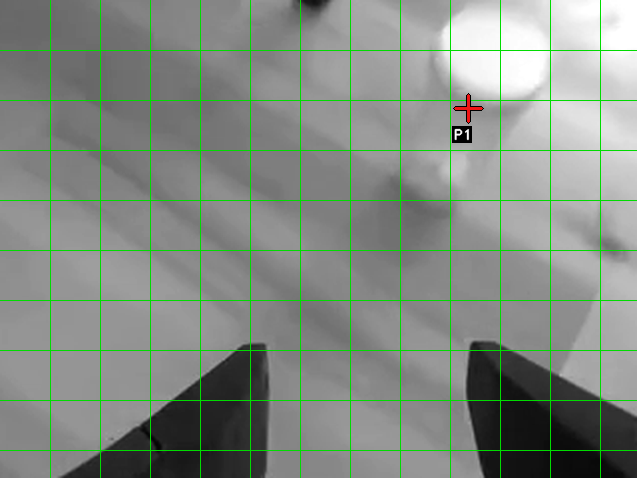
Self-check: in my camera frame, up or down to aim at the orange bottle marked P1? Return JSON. {"result": "up"}
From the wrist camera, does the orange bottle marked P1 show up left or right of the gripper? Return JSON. {"result": "right"}
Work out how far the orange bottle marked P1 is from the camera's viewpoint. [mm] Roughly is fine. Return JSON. {"result_mm": 145}
